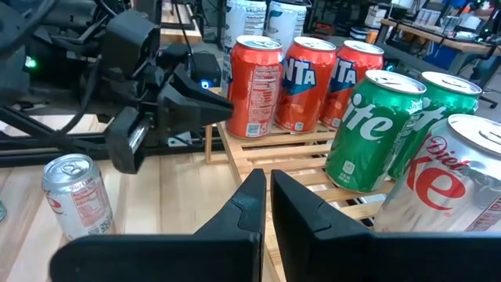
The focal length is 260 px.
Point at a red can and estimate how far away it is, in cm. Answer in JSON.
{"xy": [256, 53], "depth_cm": 27.6}
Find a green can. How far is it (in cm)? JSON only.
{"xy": [385, 103], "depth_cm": 22.0}
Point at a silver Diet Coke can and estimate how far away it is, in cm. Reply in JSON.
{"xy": [73, 185], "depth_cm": 30.9}
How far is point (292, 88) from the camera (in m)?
0.33
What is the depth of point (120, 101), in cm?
25.3
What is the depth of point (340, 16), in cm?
510.0
